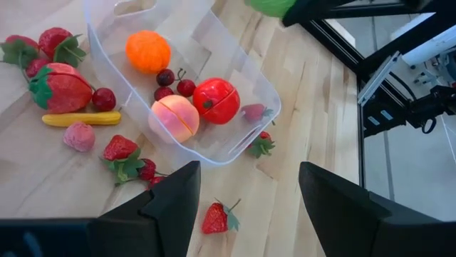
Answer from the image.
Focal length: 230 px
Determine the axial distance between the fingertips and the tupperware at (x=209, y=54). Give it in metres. About 0.290 m
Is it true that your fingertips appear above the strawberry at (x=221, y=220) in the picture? Yes
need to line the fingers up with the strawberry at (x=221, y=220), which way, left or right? Left
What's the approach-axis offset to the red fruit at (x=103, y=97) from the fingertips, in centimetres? About 13.6 cm
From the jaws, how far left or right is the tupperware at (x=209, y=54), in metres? 0.043 m to the left
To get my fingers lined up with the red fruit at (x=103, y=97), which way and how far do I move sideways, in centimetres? 14.1 cm to the left
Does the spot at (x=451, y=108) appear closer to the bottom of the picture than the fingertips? No
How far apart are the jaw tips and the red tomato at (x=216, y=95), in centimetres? About 18.1 cm
